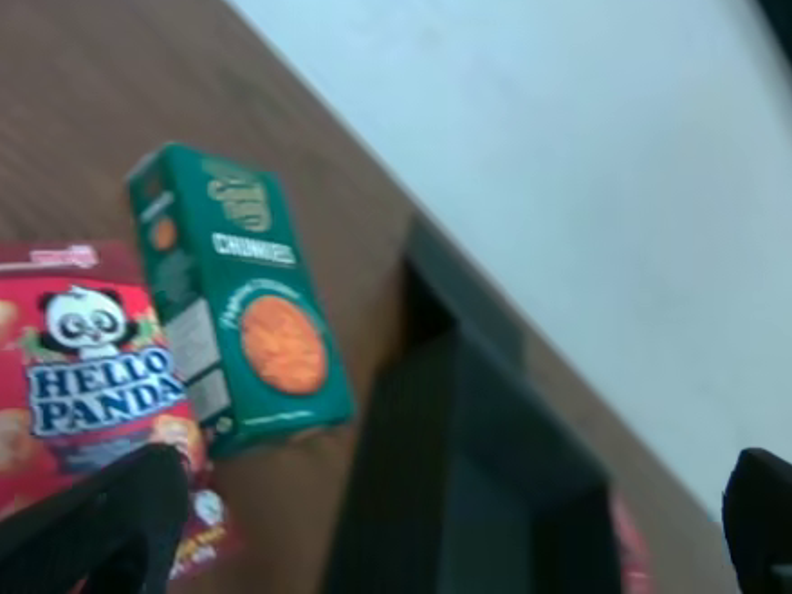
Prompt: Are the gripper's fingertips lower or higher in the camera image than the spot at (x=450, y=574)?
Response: Higher

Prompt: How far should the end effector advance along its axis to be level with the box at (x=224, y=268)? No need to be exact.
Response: 19 centimeters

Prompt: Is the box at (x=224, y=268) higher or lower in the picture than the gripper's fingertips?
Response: Higher

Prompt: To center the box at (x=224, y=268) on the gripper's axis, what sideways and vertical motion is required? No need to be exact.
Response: Left by 11 centimeters / down by 6 centimeters

